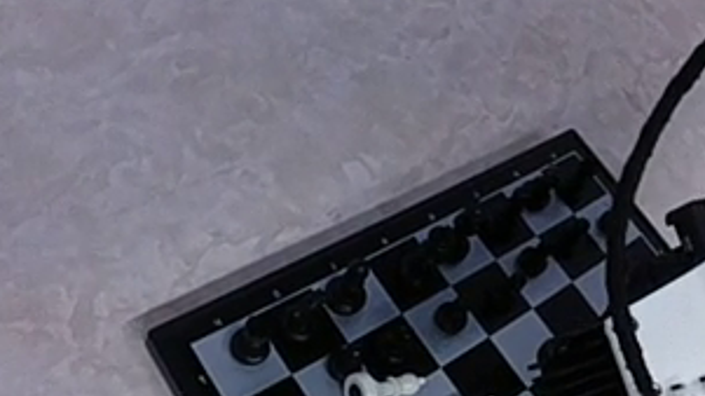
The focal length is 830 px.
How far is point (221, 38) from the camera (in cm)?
46.2
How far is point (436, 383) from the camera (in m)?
0.366
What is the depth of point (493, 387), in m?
0.375
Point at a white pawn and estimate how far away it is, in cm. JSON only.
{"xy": [364, 392], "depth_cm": 33.1}
